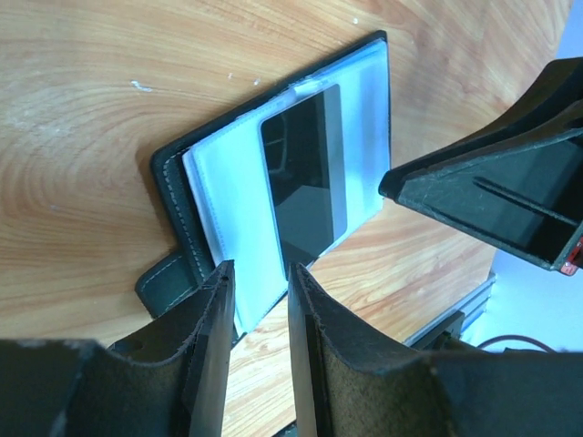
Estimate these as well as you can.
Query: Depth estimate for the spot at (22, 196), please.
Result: 0.103m.
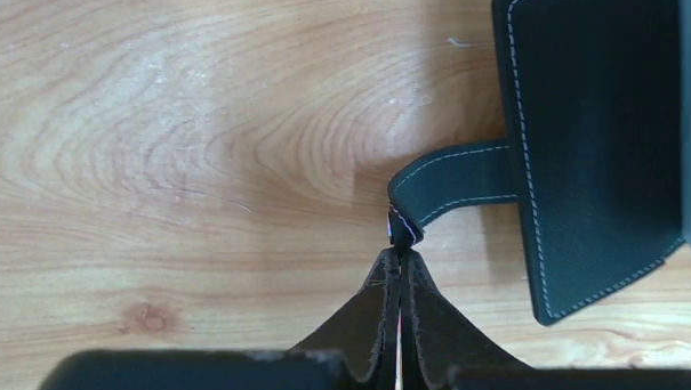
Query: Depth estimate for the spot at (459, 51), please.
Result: 0.147m.
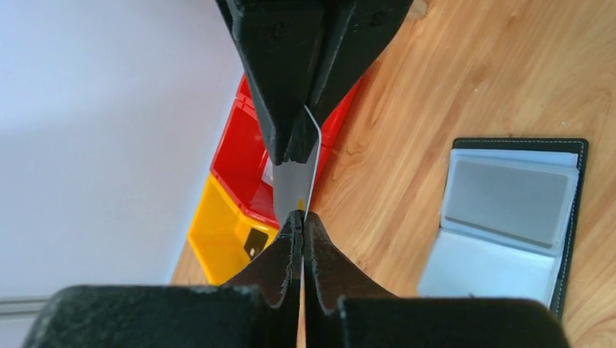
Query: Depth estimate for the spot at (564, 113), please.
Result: 0.268m.
